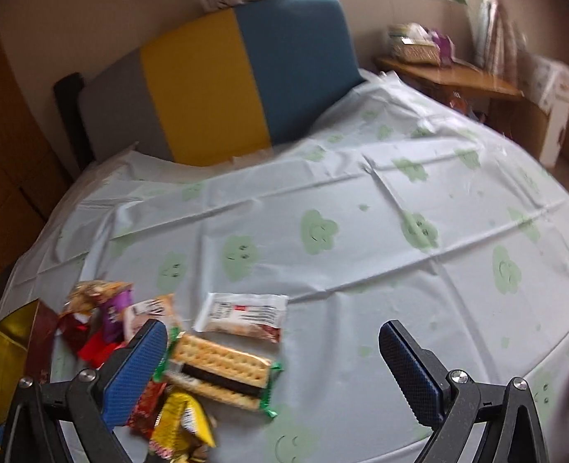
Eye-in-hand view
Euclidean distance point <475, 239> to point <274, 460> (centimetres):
31.2
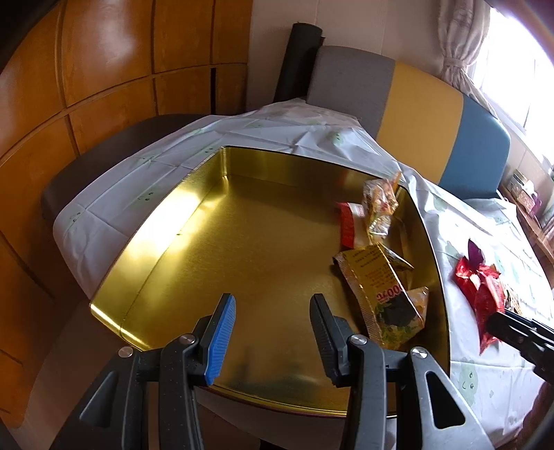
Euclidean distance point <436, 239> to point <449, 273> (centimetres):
6.8
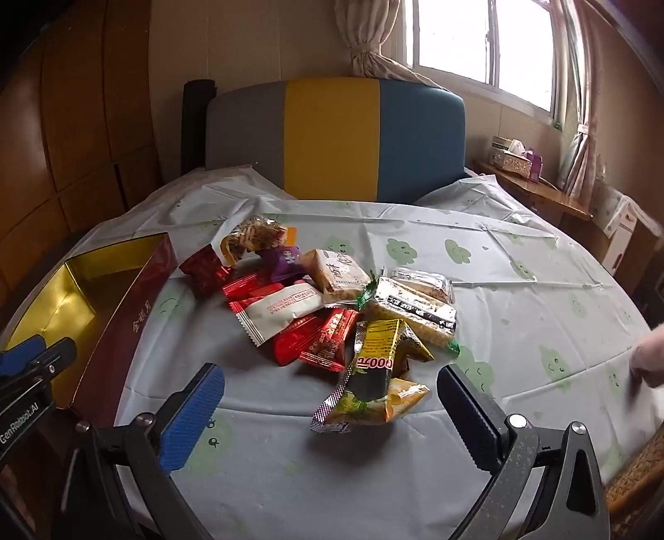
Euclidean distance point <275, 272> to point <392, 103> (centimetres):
80.2
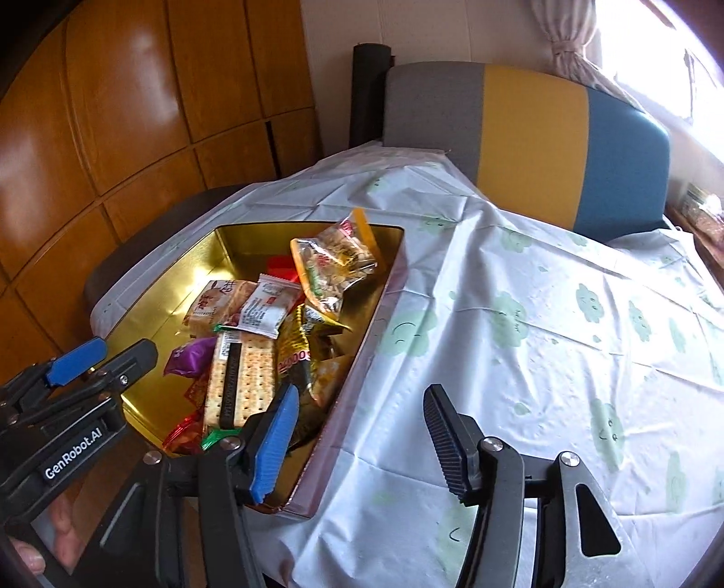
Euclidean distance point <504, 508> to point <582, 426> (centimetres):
18.7
